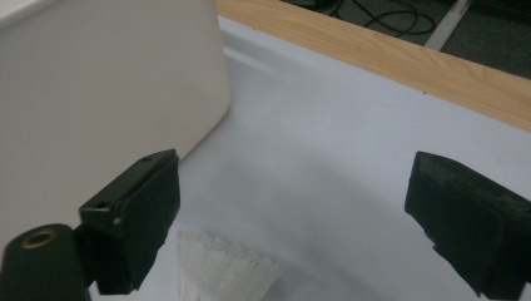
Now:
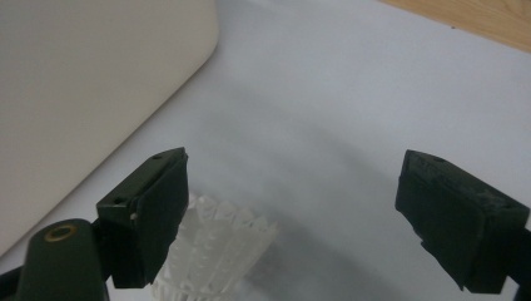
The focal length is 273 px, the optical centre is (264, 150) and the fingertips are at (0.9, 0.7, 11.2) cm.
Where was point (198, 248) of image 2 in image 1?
[212, 285]
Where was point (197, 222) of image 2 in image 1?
[211, 260]
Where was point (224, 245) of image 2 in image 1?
[235, 281]
